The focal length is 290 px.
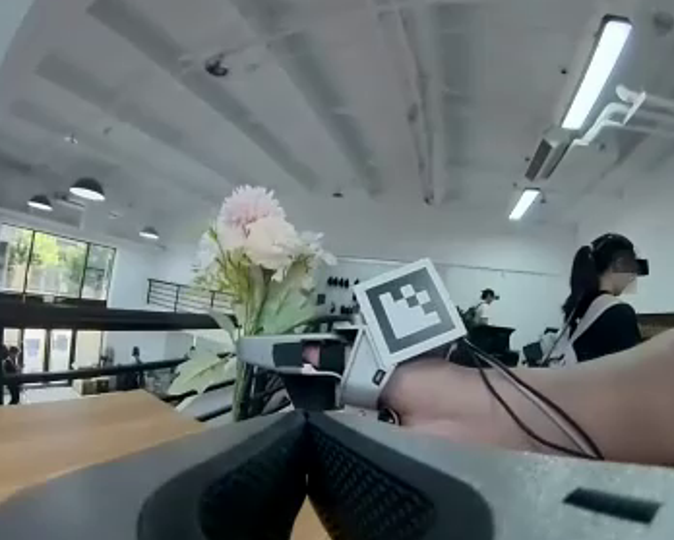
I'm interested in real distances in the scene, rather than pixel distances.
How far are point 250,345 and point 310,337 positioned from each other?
0.056 metres

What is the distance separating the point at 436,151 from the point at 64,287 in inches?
327.18

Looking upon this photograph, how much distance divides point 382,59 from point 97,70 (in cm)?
352.0

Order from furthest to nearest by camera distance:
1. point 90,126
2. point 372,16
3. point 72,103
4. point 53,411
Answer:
point 90,126, point 72,103, point 372,16, point 53,411

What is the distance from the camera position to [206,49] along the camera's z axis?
8.493 ft

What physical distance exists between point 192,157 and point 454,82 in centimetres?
451.9

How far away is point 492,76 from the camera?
2487 mm

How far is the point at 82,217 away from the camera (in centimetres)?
517.9

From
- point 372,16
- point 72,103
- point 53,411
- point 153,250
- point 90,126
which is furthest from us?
point 153,250

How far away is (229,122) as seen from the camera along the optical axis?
3.852 m

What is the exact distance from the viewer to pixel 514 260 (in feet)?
17.659

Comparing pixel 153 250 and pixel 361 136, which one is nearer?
pixel 361 136

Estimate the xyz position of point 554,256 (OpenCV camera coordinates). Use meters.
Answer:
(4.292, -0.272, 5.179)

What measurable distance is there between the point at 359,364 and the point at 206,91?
4.295m

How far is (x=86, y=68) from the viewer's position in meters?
2.483

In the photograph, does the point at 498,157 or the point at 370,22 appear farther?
the point at 498,157

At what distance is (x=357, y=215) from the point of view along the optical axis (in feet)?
20.488

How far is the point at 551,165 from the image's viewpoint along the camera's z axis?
2.724 meters

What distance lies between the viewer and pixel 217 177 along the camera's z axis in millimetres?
5745

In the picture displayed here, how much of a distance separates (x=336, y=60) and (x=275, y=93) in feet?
3.411

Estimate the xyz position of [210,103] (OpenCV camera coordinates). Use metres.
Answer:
(-1.663, -2.283, 3.410)

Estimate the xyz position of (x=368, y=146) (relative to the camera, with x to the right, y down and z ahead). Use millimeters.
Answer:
(534, -1973, 4484)

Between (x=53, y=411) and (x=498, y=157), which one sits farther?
(x=498, y=157)
